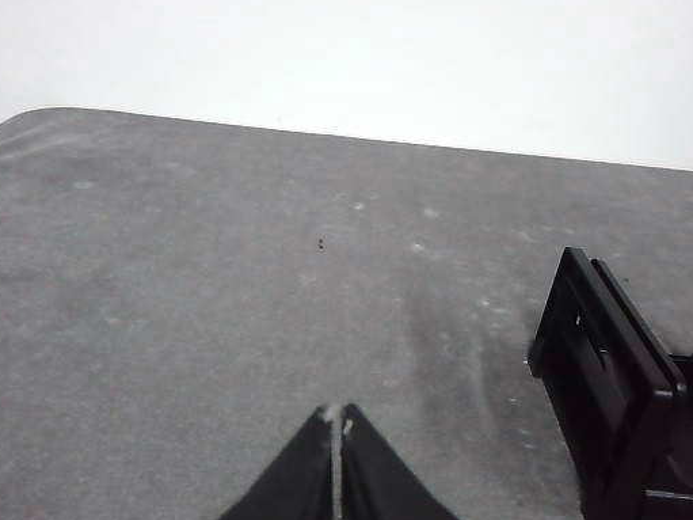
<question>what depth is pixel (x=68, y=215) at
Answer in a sentence.</question>
<answer>The z-distance from the camera to pixel (x=68, y=215) is 482 mm.</answer>
<question>delta depth pixel (x=313, y=79) vs pixel (x=392, y=418)? Answer in a sentence.</question>
<answer>The offset in depth of pixel (x=313, y=79) relative to pixel (x=392, y=418) is 373 mm.</answer>
<question>Would you say pixel (x=136, y=406) or pixel (x=197, y=303) is farther from the camera? Answer in a sentence.</question>
<answer>Between pixel (x=136, y=406) and pixel (x=197, y=303), the one lying at greater depth is pixel (x=197, y=303).</answer>
<question>Tell me the distance from the viewpoint to pixel (x=612, y=245). Answer in a sentence.</question>
<answer>The scene depth at pixel (x=612, y=245) is 528 mm.</answer>
<question>Range to pixel (x=583, y=314)? Answer in a sentence.</question>
<answer>Pixel (x=583, y=314) appears at a camera distance of 298 mm.</answer>
